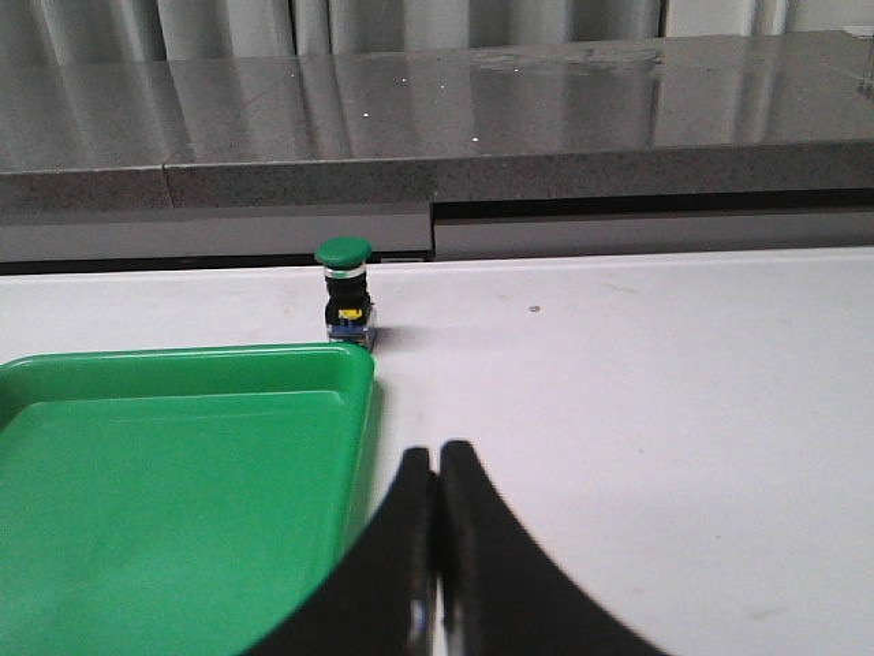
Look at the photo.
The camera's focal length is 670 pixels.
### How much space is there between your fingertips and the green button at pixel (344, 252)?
Approx. 34.7 cm

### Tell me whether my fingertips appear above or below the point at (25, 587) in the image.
Above

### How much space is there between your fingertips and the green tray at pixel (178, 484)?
Approx. 29.9 cm

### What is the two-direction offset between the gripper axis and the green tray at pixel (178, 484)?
Left by 14.4 cm and down by 14.8 cm

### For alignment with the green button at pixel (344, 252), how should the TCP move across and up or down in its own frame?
Left by 6.4 cm and down by 4.9 cm

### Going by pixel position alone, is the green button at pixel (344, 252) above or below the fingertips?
Above

